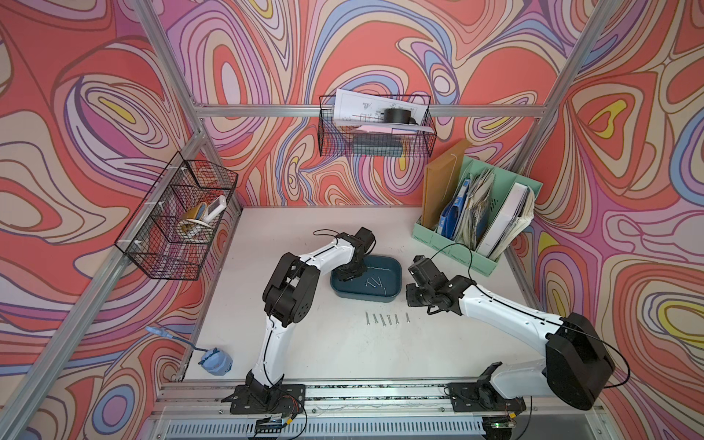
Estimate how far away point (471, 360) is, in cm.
81.8
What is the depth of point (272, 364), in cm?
61.7
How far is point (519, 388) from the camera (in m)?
0.572
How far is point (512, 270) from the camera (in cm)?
103.5
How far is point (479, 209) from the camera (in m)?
0.913
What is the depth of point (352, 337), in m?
0.869
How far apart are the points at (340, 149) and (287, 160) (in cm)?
22.1
